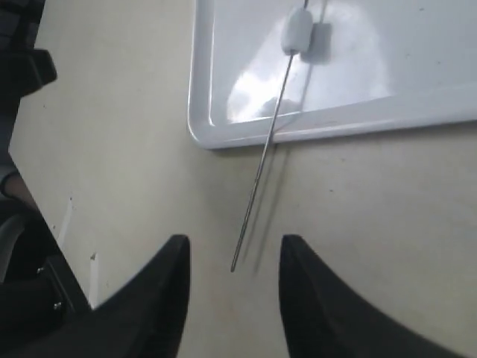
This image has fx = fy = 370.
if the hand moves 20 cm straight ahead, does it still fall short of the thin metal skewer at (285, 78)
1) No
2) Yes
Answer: 1) No
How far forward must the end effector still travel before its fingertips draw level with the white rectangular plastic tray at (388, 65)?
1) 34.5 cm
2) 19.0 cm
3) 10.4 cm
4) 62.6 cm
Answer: 3) 10.4 cm
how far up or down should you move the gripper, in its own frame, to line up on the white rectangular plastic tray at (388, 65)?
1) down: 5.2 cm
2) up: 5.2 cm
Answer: 2) up: 5.2 cm
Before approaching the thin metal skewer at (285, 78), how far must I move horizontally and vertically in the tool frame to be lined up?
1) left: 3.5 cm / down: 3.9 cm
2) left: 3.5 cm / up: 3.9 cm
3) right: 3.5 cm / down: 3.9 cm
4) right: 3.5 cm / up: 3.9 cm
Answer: 4) right: 3.5 cm / up: 3.9 cm
